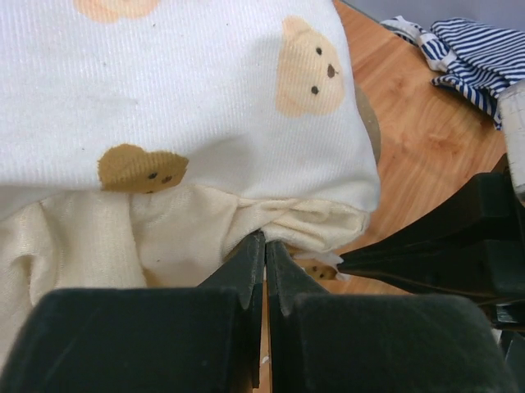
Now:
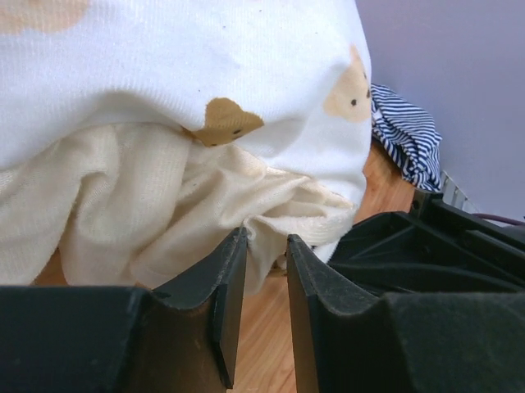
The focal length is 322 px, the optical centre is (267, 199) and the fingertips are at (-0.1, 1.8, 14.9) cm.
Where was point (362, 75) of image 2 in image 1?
[312, 53]
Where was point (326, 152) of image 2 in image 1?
[308, 160]
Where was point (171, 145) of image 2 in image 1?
[104, 204]
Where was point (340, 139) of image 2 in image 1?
[318, 140]
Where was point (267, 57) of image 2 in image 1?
[171, 77]
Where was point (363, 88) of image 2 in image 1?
[319, 68]
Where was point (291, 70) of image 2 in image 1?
[202, 83]
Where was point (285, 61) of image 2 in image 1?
[193, 74]
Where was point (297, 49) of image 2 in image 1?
[205, 54]
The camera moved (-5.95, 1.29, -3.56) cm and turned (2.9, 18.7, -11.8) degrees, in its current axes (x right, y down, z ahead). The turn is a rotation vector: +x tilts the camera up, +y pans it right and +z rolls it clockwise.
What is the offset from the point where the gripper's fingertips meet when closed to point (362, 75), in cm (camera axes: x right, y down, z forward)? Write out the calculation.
Match in image 1: (312, 53)
Lens distortion: small
Without the rotation = (312, 53) rotated by (-2.9, -18.7, 11.8) degrees = (234, 74)
Disparity in x = 234 − 362 = -128 px
Pixels from centre = 234 − 267 = -33 px
Depth = (focal length × move right − pixels from centre × move ahead) ÷ disparity = (322 × (-5.95) − (-33) × (-3.56)) ÷ (-128) = (-1915.9 − 117.48) ÷ (-128) = -2033.38 ÷ (-128) = 15.9 cm
Right of the camera = (x − centre x) × depth ÷ focal length = (362 − 267) × 15.9 ÷ 322 = 4.7 cm
Down from the camera = (y − centre y) × depth ÷ focal length = (75 − 199) × 15.9 ÷ 322 = -6.1 cm
From the fingertips = (right, down, depth) − fingertips = (4.7, -6.1, 15.9) − (-0.1, 1.8, 14.9) = (4.8, -7.9, 1.0) cm
Between the fingers? no
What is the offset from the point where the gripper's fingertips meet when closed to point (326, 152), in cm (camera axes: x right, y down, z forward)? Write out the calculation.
Match in image 1: (308, 160)
Lens distortion: small
Without the rotation = (308, 160) rotated by (-2.9, -18.7, 11.8) degrees = (208, 175)
Disparity in x = 208 − 326 = -118 px
Pixels from centre = 208 − 267 = -59 px
Depth = (focal length × move right − pixels from centre × move ahead) ÷ disparity = (322 × (-5.95) − (-59) × (-3.56)) ÷ (-118) = (-1915.9 − 210.04) ÷ (-118) = -2125.94 ÷ (-118) = 18.0 cm
Right of the camera = (x − centre x) × depth ÷ focal length = (326 − 267) × 18.0 ÷ 322 = 3.3 cm
Down from the camera = (y − centre y) × depth ÷ focal length = (152 − 199) × 18.0 ÷ 322 = -2.6 cm
From the fingertips = (right, down, depth) − fingertips = (3.3, -2.6, 18.0) − (-0.1, 1.8, 14.9) = (3.4, -4.4, 3.1) cm
Between the fingers? no
